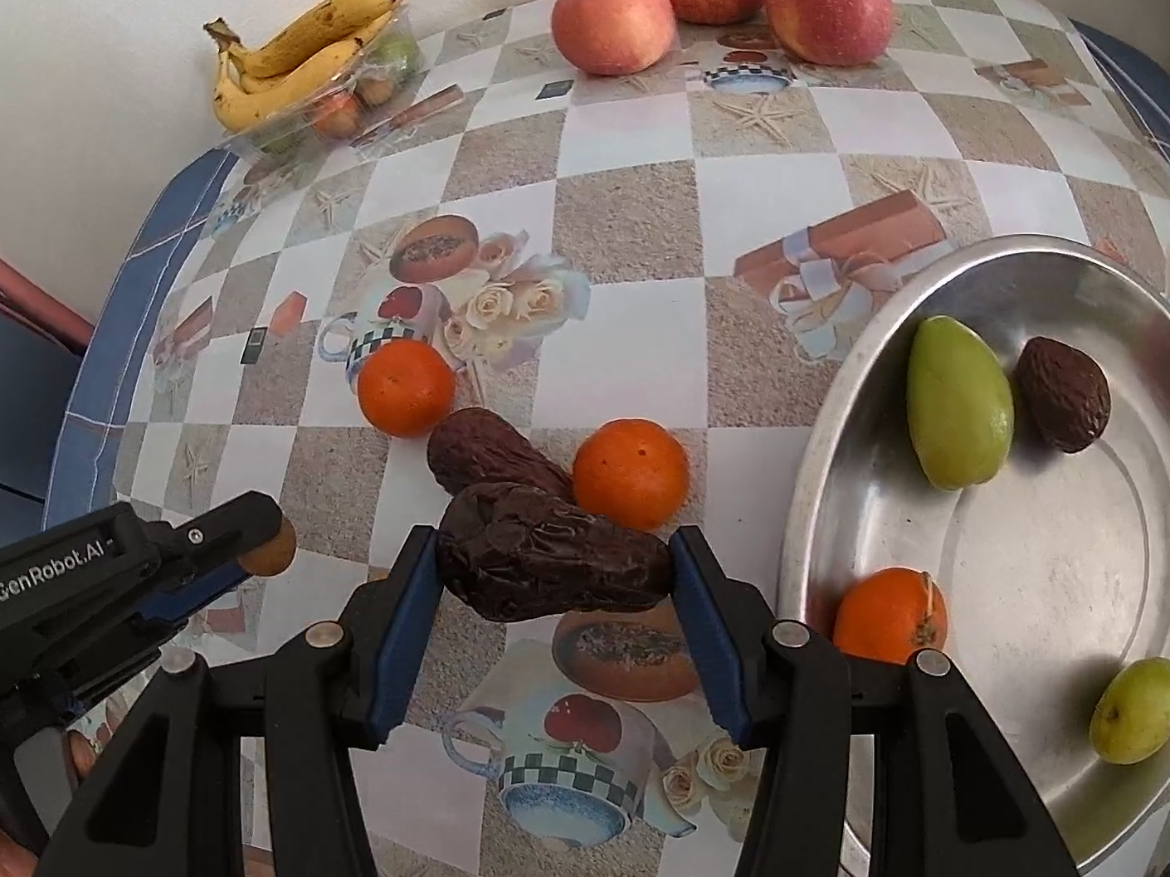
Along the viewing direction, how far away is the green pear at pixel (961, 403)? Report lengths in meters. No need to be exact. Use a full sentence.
The depth of the green pear at pixel (961, 403) is 0.11 meters.
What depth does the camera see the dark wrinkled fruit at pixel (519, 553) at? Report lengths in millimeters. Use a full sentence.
The dark wrinkled fruit at pixel (519, 553) is at a depth of 104 millimeters.
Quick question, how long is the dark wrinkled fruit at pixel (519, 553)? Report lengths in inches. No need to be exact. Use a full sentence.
The maximum extent of the dark wrinkled fruit at pixel (519, 553) is roughly 2 inches.
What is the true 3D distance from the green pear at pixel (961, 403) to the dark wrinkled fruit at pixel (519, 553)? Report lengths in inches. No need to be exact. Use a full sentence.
The real-world distance between the green pear at pixel (961, 403) and the dark wrinkled fruit at pixel (519, 553) is approximately 5 inches.
